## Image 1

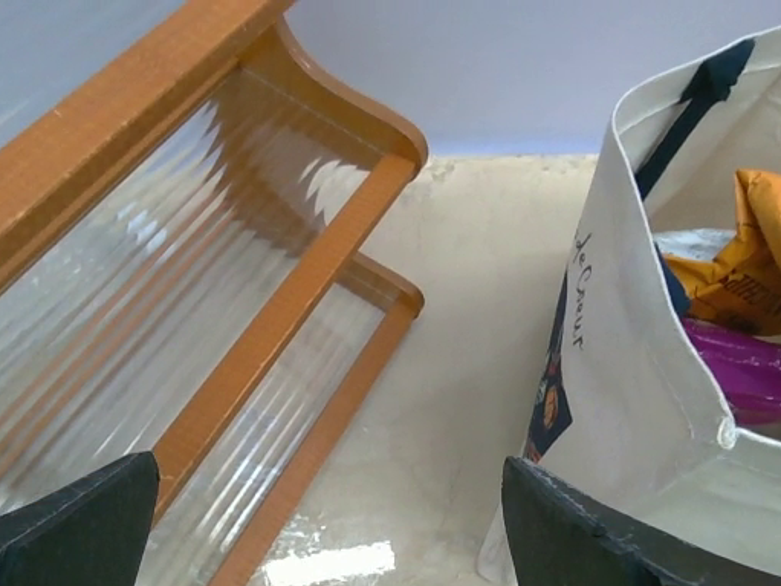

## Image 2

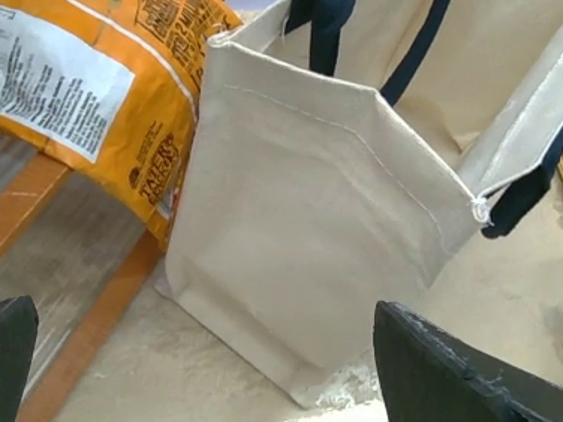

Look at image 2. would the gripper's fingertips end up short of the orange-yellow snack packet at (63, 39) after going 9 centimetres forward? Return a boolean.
true
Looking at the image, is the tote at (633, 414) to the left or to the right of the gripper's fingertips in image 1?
right
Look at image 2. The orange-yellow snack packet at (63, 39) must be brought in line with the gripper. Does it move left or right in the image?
right
